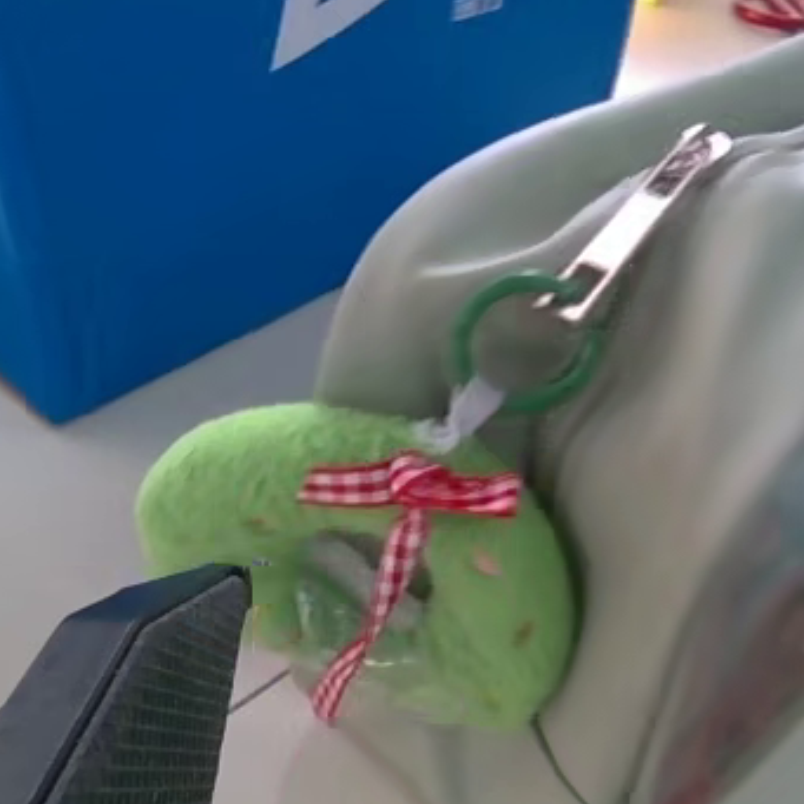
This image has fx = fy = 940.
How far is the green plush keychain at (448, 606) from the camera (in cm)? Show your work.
Real span ≈ 6.0 cm
Edge pixels: (354, 412), (506, 726)
Span in pixels = √((506 - 354)² + (726 - 412)²) = 349 px
Depth = focal length × real span / span in pixels = 940 × 6.0 / 349 = 16.2 cm
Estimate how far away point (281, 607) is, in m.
0.166
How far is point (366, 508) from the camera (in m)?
0.146
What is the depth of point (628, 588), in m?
0.146
